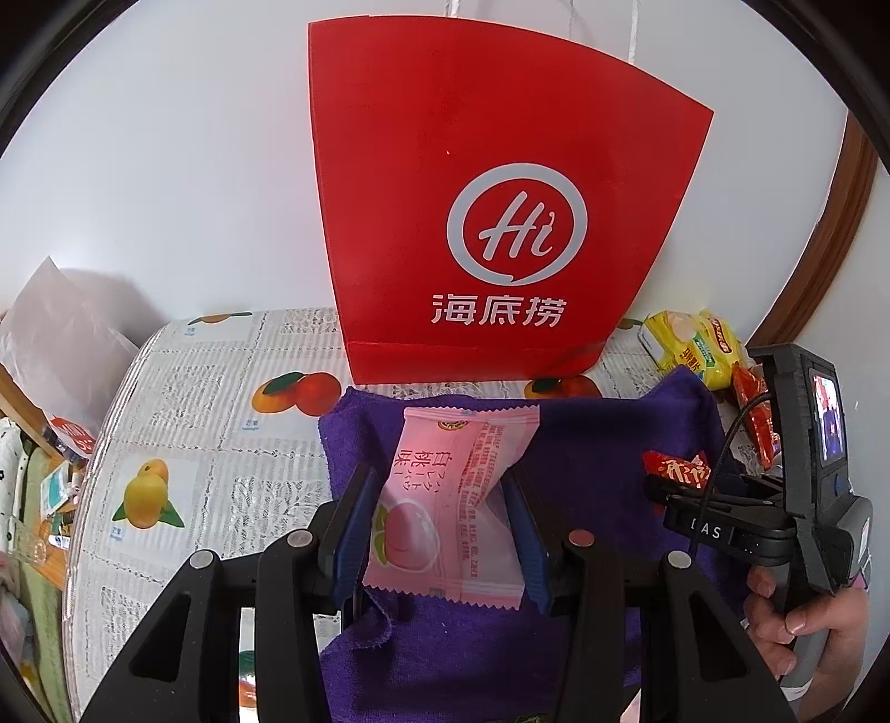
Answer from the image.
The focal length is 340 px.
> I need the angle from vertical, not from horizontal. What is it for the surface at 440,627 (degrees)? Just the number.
86
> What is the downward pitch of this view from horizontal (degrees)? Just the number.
46
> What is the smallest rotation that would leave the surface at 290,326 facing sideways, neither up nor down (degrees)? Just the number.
90
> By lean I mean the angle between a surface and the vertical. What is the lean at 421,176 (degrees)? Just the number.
5
